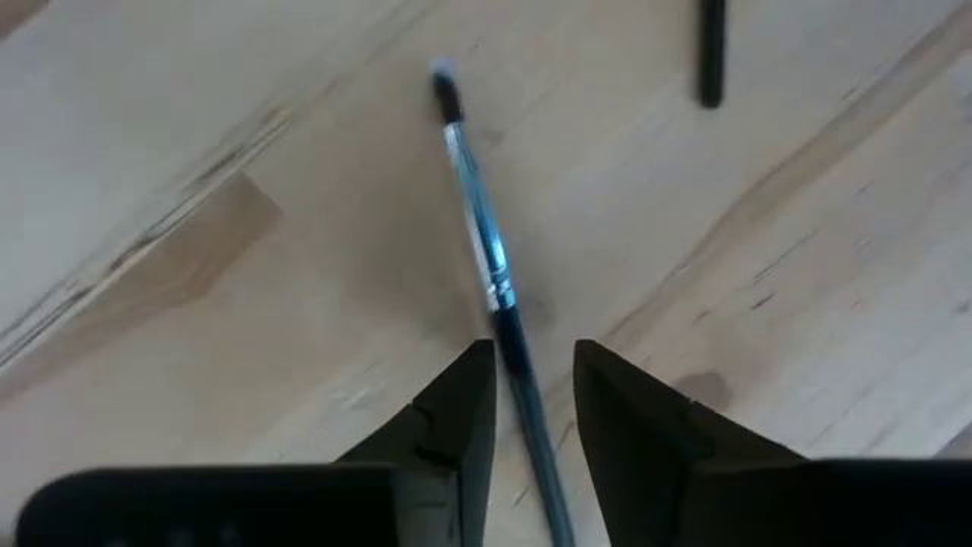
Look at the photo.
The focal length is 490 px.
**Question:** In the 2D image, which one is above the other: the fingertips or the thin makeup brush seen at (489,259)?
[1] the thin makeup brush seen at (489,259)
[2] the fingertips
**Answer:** 1

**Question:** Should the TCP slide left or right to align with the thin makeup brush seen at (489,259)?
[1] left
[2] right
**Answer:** 1

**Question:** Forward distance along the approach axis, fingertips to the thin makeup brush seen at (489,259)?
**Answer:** 0.009 m

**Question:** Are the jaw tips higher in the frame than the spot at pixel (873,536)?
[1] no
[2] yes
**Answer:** 2

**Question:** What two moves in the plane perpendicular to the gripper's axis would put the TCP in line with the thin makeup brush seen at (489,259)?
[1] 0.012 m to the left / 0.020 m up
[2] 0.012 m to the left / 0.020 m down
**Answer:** 1

